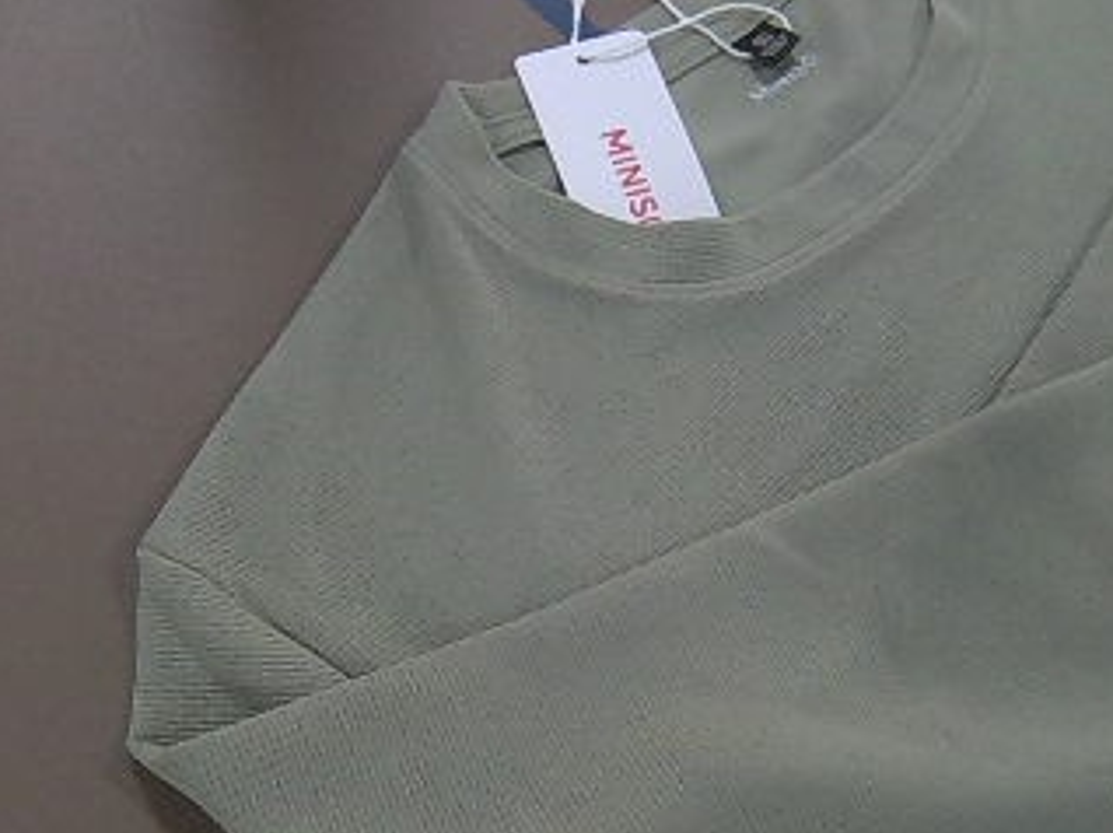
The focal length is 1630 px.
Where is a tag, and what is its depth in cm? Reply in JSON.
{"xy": [617, 138], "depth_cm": 47.1}
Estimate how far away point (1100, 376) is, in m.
0.45
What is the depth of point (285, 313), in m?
0.44
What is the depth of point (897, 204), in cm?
47.3
